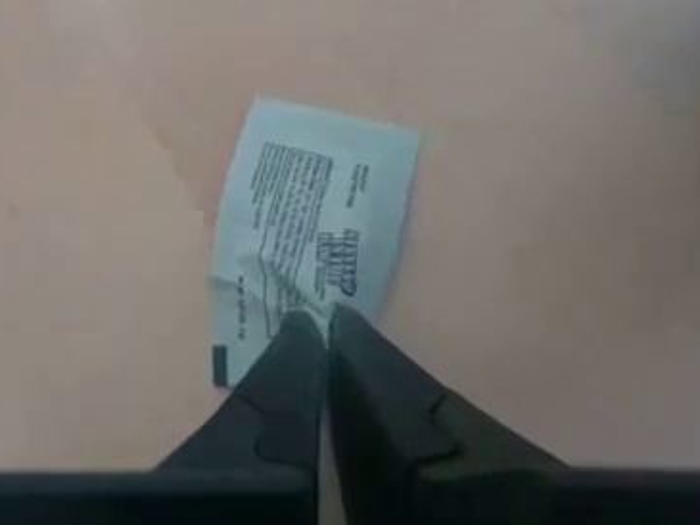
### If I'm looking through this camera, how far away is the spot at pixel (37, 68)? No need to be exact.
~13 centimetres.

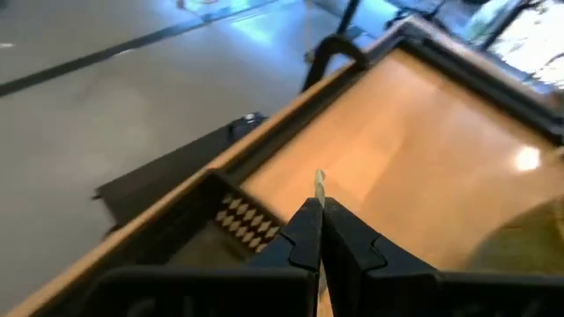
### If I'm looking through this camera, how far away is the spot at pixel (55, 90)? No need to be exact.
~131 centimetres.

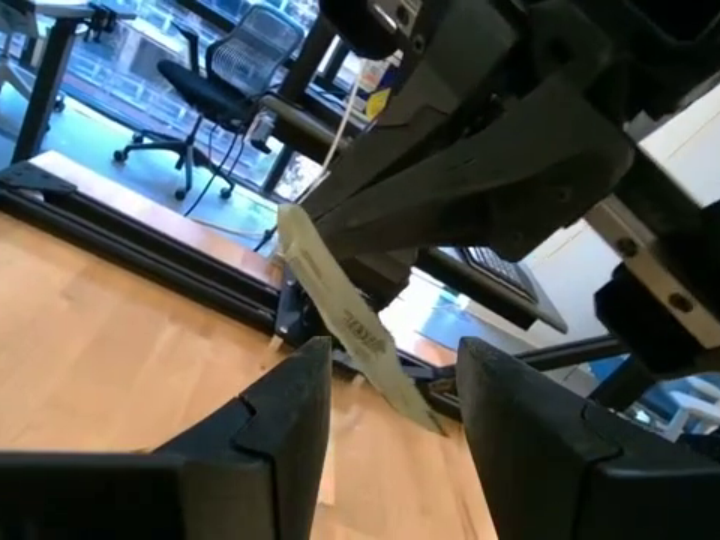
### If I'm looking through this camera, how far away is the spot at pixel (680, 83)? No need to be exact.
~13 centimetres.

